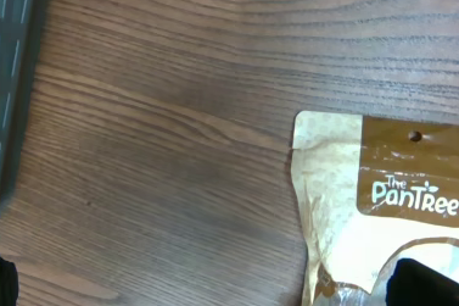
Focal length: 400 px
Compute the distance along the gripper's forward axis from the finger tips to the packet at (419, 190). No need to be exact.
approx. 14 cm

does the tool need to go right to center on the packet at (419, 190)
yes

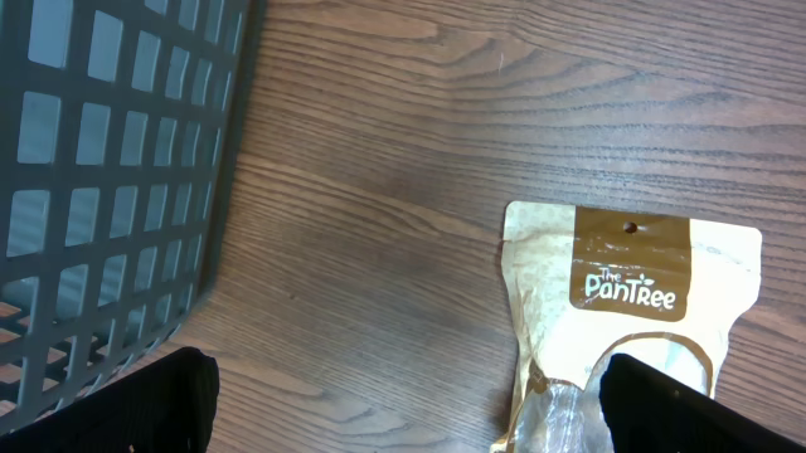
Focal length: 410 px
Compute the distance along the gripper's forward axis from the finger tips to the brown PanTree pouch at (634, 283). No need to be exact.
approx. 14 cm

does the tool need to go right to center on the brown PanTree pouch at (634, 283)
yes

